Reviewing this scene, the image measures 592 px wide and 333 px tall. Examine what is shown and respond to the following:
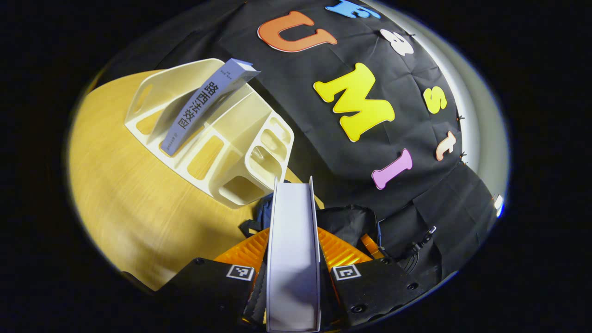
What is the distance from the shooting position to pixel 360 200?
2.494ft

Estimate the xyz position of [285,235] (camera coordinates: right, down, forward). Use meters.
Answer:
(-0.008, 0.061, 0.105)

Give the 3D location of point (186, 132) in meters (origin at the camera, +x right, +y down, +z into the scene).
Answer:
(-0.196, -0.073, 0.204)

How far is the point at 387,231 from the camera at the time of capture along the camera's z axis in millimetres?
741

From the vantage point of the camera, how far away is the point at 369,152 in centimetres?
67.9

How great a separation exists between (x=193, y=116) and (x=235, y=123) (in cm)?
19.9

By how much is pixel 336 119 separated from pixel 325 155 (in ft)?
0.687

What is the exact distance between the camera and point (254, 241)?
102 mm

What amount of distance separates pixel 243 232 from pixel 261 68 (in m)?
0.629

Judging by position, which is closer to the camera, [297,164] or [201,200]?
[201,200]

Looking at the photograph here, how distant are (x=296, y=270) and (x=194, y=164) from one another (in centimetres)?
31.2

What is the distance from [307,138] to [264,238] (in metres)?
0.575

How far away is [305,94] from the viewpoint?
51.5 cm

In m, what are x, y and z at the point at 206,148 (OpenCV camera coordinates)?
(-0.230, -0.059, 0.330)

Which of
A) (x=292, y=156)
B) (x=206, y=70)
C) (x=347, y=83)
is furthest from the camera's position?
(x=292, y=156)

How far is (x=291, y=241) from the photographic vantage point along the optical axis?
3.99 inches

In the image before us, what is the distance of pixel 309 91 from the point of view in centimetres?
51.0

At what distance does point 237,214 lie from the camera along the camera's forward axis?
31.3 cm

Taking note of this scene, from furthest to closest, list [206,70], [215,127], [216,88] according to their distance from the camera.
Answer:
[215,127]
[206,70]
[216,88]

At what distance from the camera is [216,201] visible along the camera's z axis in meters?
0.281

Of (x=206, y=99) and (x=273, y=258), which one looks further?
(x=206, y=99)

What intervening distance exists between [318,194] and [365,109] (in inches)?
22.17

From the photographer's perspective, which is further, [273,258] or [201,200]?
[201,200]
